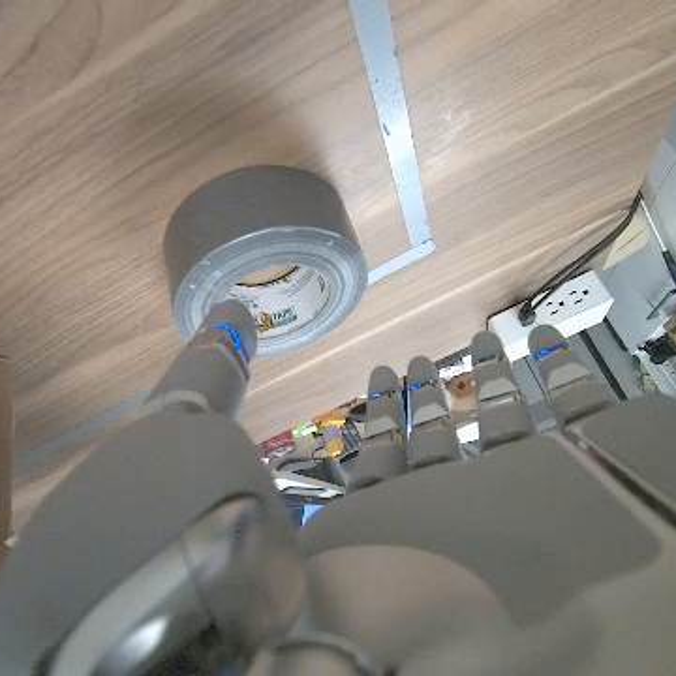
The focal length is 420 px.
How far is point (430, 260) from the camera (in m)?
0.403
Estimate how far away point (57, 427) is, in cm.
44.3
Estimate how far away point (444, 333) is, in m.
0.556
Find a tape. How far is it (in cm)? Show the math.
Position in the image: (265, 258)
Endpoints: (168, 274), (359, 247)
Apparent size = sqrt((359 - 168)^2 + (274 - 247)^2) = 193 px
Physical size ≈ 12.2 cm
Depth = focal length * physical size / apparent size = 420 * 12.2 / 193 = 26.5 cm
